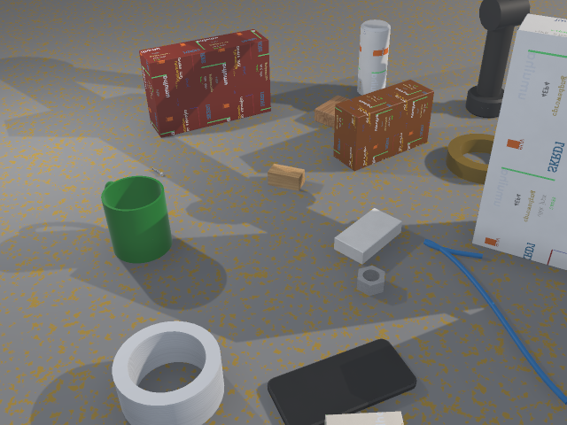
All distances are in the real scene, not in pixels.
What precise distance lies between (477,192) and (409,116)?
162mm

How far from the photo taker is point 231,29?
4.799 feet

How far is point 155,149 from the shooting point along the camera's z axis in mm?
1026

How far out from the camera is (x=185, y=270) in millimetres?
785

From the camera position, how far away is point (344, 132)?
94.8cm

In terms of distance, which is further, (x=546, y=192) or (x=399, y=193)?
(x=399, y=193)

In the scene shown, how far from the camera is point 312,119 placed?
109.9 centimetres

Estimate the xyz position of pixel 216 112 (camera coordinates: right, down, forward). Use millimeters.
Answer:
(-116, -173, 1077)

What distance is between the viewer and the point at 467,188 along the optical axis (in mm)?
920

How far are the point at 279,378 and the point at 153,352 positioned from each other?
134 mm

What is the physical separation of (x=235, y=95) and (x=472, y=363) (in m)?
0.625

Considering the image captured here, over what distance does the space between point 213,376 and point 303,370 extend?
4.05 inches

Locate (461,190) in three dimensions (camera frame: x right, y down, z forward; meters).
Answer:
(0.264, -0.032, 0.915)

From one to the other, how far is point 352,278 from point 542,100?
0.987 ft

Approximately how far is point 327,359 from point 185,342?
5.90 inches

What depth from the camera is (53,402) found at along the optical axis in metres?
0.629

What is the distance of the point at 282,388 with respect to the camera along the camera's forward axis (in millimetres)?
627

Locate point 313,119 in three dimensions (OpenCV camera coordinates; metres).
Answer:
(0.053, -0.167, 1.102)

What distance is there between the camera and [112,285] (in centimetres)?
76.5
